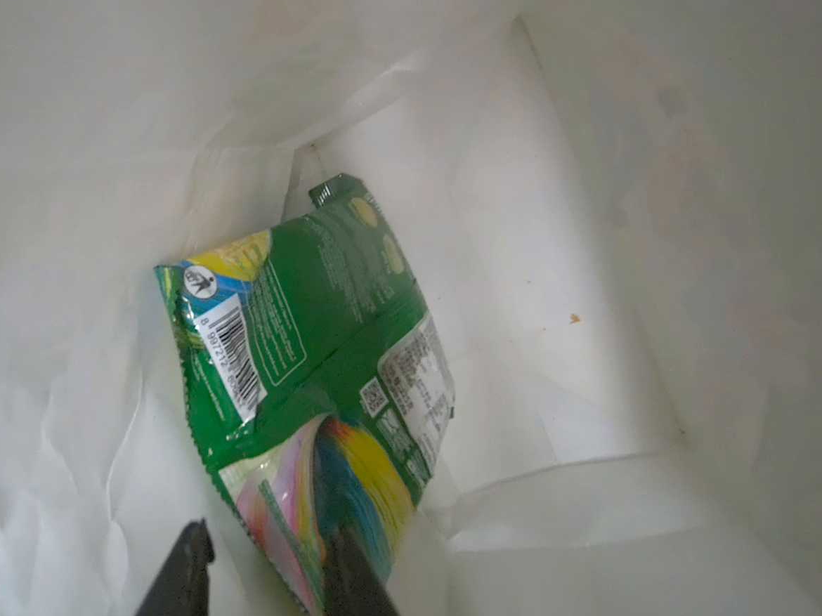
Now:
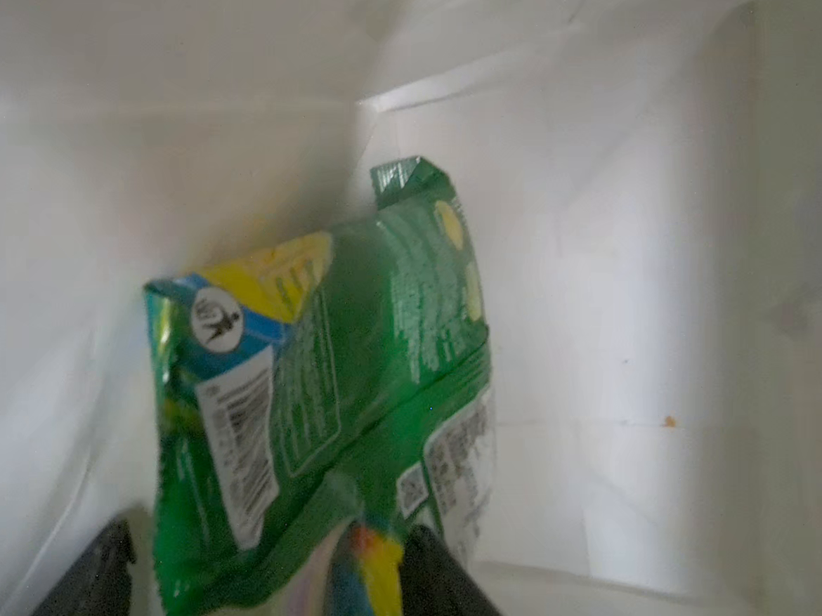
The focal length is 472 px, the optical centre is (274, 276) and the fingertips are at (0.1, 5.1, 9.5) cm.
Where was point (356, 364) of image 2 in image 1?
[308, 312]
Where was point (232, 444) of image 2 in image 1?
[223, 352]
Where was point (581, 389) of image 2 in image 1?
[501, 319]
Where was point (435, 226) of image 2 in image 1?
[351, 213]
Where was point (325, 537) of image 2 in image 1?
[307, 422]
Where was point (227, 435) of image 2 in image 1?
[220, 347]
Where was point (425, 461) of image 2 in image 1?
[380, 376]
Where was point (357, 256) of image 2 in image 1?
[291, 239]
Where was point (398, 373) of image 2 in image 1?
[343, 316]
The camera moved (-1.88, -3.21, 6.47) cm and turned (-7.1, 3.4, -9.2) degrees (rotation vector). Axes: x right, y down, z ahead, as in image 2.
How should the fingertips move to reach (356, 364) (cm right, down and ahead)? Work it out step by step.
Same point in image 1: (308, 312)
Lens distortion: small
Without the rotation = (308, 312) rotated by (7.1, -3.4, 9.2) degrees = (278, 256)
Parallax in y = 256 - 364 = -108 px
Pixels from centre = 256 - 276 = -20 px
Depth = (focal length × move down - pixels from centre × move ahead) / parallax = (472 × (-3.21) - (-20) × 6.47) / (-108) = (-1515.12 - (-129.4)) / (-108) = -1385.72 / (-108) = 12.8 cm
Right of the camera = (x - centre x) × depth / focal length = (356 - 274) × 12.8 / 472 = 2.2 cm
Down from the camera = (y - centre y) × depth / focal length = (364 - 276) × 12.8 / 472 = 2.4 cm
From the fingertips = (right, down, depth) - fingertips = (2.2, 2.4, 12.8) - (0.1, 5.1, 9.5) = (2.1, -2.7, 3.3) cm
Between the fingers? no
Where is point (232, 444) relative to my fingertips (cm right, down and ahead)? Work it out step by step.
Same point in image 1: (223, 352)
Lens distortion: small
Without the rotation = (223, 352) rotated by (7.1, -3.4, 9.2) degrees = (188, 282)
Parallax in y = 282 - 444 = -162 px
Pixels from centre = 282 - 276 = 6 px
Depth = (focal length × move down - pixels from centre × move ahead) / parallax = (472 × (-3.21) - 6 × 6.47) / (-162) = (-1515.12 - 38.82) / (-162) = -1553.94 / (-162) = 9.6 cm
Right of the camera ≈ -0.9 cm
Down from the camera ≈ 3.2 cm
From the fingertips = (right, down, depth) - fingertips = (-0.9, 3.2, 9.6) - (0.1, 5.1, 9.5) = (-1.0, -1.9, 0.1) cm
Between the fingers? maybe
